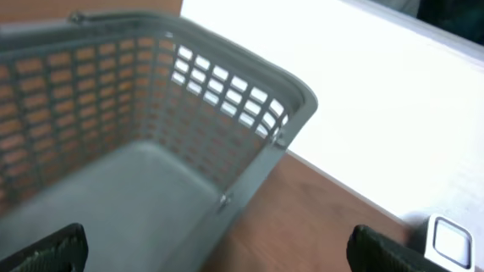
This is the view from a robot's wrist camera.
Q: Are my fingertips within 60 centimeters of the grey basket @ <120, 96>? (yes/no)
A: Yes
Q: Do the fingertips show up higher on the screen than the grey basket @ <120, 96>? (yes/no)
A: No
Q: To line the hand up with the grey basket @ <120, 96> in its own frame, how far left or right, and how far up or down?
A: Left by 16.0 centimeters and down by 6.2 centimeters
